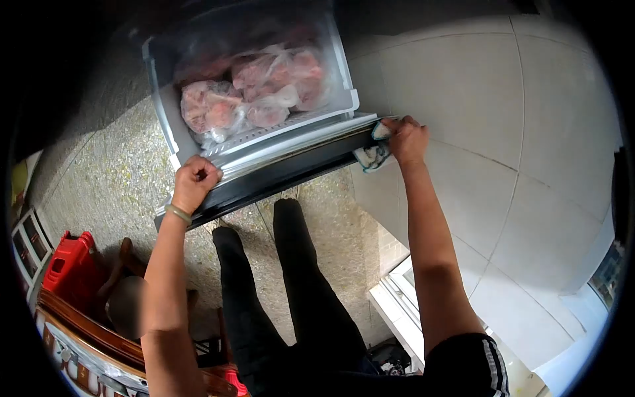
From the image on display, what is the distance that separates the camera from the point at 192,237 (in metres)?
0.897

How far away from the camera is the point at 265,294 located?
1225mm

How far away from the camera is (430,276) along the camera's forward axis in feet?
0.893

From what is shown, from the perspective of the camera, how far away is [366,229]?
4.205ft

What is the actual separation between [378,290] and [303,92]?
5.305 ft

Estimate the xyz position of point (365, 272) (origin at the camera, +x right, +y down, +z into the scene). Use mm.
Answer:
(360, 569, 1474)

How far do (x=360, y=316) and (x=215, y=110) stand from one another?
2.009 meters

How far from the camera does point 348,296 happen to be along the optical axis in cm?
153.6

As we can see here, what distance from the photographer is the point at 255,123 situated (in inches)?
17.38

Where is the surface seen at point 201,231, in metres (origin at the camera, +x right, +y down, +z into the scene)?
(-0.606, 0.169, 0.905)

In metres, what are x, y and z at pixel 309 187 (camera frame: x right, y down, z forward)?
(-0.048, -0.054, 1.004)

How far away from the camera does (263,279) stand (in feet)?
3.804

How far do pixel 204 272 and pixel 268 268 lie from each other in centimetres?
40.1

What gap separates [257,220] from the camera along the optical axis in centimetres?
99.1

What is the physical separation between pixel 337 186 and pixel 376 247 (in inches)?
24.26

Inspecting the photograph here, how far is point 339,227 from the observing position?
120.0cm
